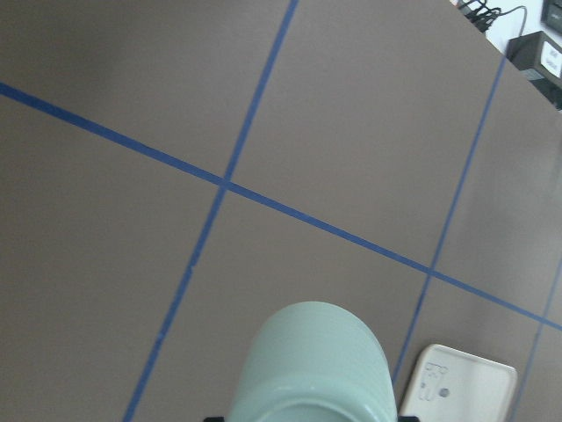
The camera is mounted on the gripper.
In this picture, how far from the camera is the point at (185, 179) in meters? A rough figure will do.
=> 0.47 m
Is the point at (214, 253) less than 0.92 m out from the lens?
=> Yes
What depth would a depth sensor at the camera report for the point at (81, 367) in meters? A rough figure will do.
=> 0.44 m
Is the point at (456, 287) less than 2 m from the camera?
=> Yes
